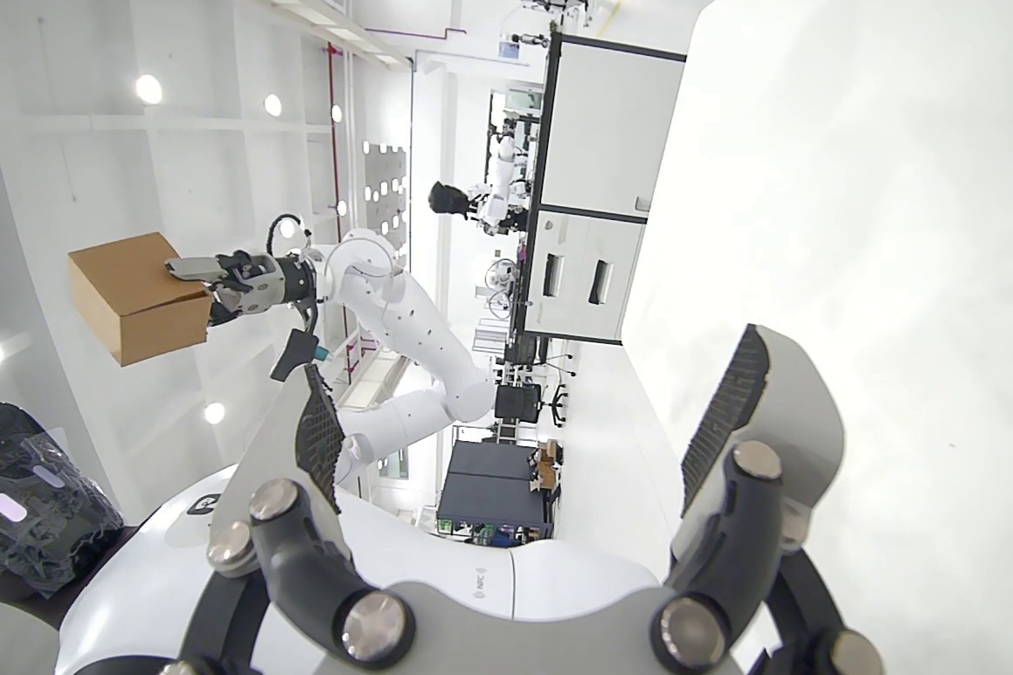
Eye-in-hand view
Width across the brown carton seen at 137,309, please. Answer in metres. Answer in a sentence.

A gripper closing on the brown carton seen at 137,309 needs an opening of about 0.094 m.

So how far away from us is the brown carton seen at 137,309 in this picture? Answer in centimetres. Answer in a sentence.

Looking through the camera, the brown carton seen at 137,309 is about 35.7 cm away.

